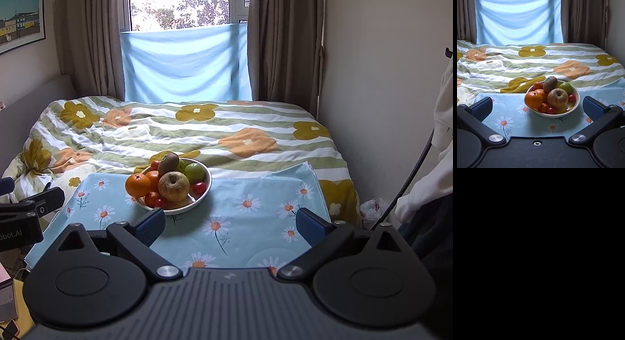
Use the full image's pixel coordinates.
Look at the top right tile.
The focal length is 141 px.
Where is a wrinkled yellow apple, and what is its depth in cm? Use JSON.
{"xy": [558, 97], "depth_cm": 44.3}
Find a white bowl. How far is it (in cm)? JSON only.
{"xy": [575, 106], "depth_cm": 45.1}
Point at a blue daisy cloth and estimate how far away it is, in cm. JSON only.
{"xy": [513, 116], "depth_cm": 45.5}
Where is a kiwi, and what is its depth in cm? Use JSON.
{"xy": [550, 84], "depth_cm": 48.7}
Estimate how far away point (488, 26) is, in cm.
169.0
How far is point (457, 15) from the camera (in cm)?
141.2
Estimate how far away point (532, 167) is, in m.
0.04
